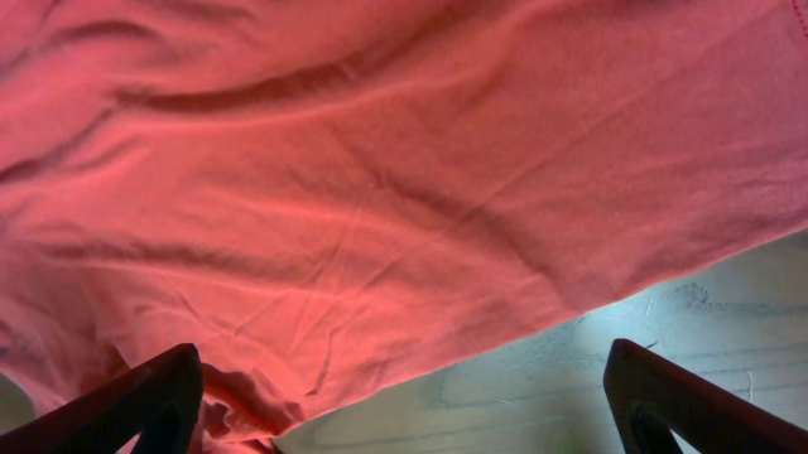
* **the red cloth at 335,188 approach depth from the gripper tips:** 0.133 meters
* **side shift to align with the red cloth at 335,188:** 0.035 meters to the left
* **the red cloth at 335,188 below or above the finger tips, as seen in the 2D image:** above
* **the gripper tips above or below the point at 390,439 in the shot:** above
